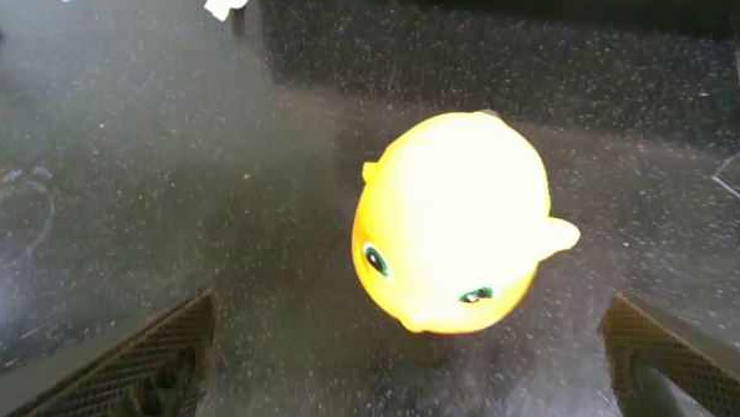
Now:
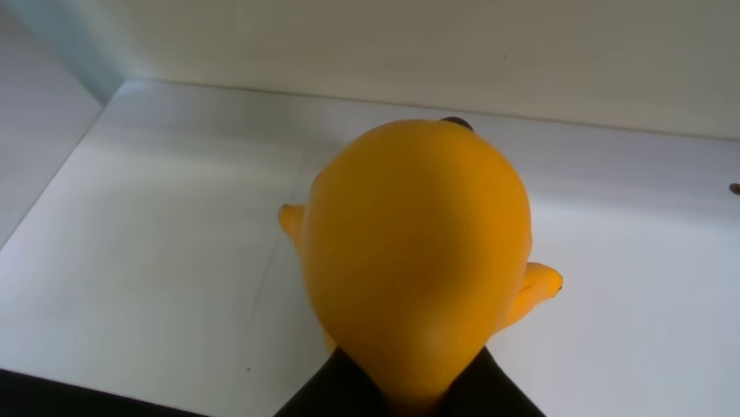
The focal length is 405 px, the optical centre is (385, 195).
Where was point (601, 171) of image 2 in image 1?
out of view
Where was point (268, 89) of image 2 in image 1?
out of view
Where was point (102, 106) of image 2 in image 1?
out of view
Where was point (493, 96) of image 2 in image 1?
out of view
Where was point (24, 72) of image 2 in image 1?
out of view
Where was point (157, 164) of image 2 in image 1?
out of view
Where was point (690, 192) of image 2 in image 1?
out of view
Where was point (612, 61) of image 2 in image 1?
out of view
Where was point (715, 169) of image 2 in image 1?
out of view
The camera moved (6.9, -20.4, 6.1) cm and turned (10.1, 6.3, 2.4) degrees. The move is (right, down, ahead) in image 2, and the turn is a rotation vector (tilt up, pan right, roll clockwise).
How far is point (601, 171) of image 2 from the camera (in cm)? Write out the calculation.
Same point in image 1: out of view, so can't triangulate
Depth: about 23.0 cm
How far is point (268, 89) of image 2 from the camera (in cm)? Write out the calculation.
Same point in image 1: out of view, so can't triangulate
Depth: about 27.7 cm
